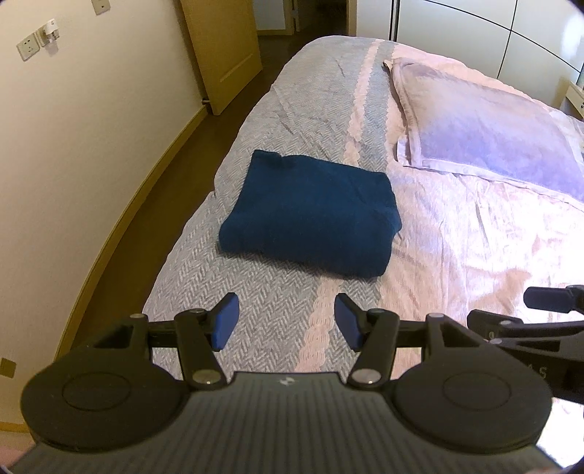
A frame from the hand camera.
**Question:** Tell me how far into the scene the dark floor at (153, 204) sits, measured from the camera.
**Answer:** about 52.0 inches

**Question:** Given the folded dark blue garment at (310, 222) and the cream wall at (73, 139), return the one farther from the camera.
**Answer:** the cream wall

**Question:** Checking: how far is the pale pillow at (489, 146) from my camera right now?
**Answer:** about 20.5 inches

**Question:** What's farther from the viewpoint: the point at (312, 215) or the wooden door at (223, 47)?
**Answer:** the wooden door at (223, 47)

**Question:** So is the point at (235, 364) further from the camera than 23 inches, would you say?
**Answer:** no

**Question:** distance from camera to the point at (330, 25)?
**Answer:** about 103.2 inches

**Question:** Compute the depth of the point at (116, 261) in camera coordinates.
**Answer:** about 46.0 inches

